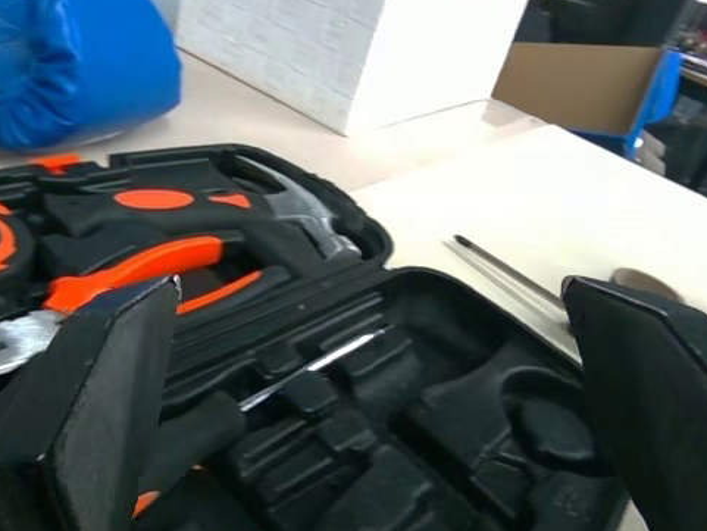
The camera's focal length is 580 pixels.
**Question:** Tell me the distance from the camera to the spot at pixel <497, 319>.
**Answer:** 29 cm from the camera.

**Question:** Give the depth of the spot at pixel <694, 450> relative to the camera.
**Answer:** Estimated at 7 cm.

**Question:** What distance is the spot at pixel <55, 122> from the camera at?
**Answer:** It's 30 cm away.

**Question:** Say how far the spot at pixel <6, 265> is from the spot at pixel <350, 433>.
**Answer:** About 14 cm apart.

